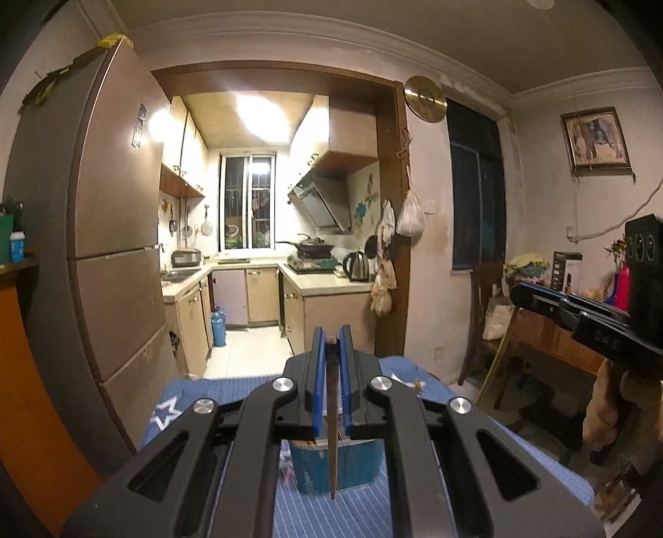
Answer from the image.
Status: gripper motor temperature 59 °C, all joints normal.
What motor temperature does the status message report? 59 °C
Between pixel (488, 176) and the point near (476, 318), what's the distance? 118cm
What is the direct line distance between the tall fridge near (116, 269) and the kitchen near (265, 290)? 232cm
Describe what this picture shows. A two-jawed gripper holds a thin wooden stick over a blue container on a cloth-covered table, with a small lit kitchen and a tall fridge behind it.
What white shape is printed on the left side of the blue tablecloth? A star
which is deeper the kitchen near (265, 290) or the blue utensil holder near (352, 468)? The kitchen
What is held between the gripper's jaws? A thin wooden stick
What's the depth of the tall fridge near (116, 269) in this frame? 59cm
